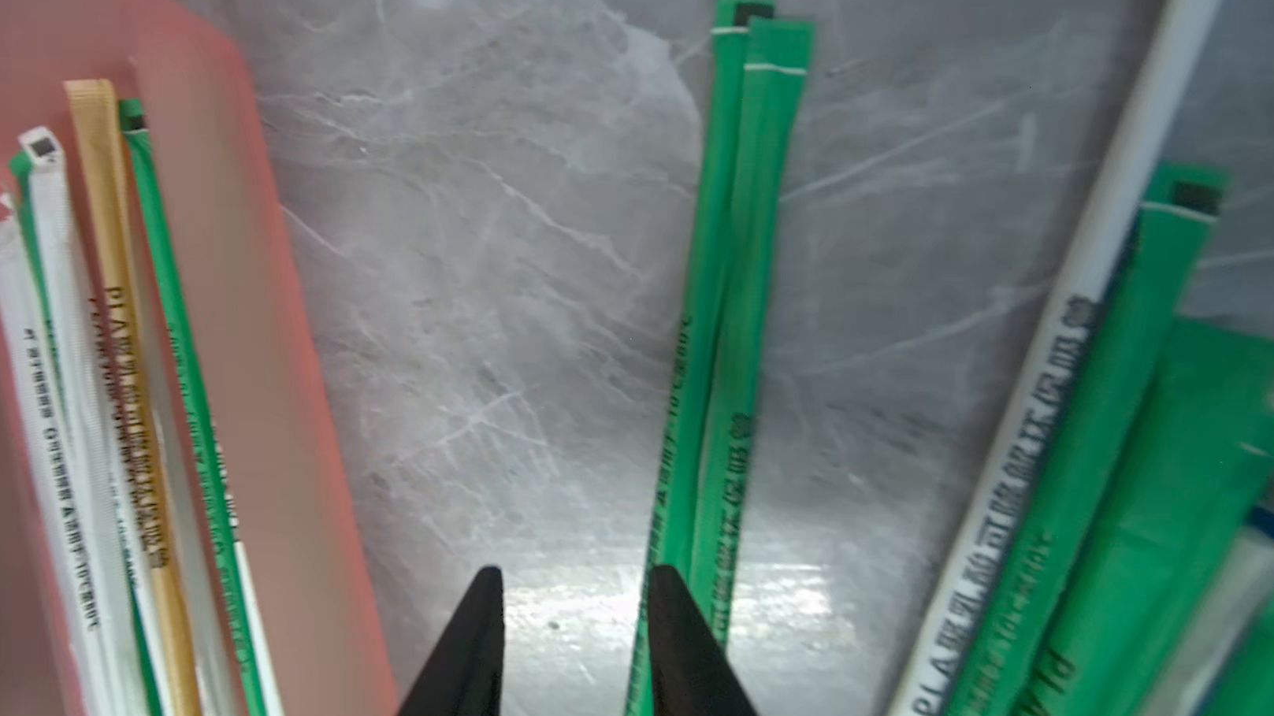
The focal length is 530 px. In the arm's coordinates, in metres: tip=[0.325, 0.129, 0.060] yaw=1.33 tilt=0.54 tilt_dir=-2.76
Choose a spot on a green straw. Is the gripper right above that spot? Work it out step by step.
Green straw: at (673, 516)
Where the gripper would land: (639, 495)
Error right in the image ~ 0.010 m
Error up in the image ~ -0.003 m
Image right, in the arm's axes = (cos(yaw), sin(yaw)) = (cos(1.33), sin(1.33)) = (0.238, 0.971)
Image up, in the arm's axes = (-sin(yaw), cos(yaw)) = (-0.971, 0.238)
Move = error right * image right + error up * image up = 0.010 * (0.238, 0.971) + (-0.003) * (-0.971, 0.238) = (0.005, 0.009) m
Target = tip + move = (0.325, 0.129) + (0.005, 0.009) = (0.330, 0.138) m
Length of the move = sqrt(0.005**2 + 0.009**2) = 0.010 m
Lined up (within 0.02 m)? 0.010 < 0.02, so yes
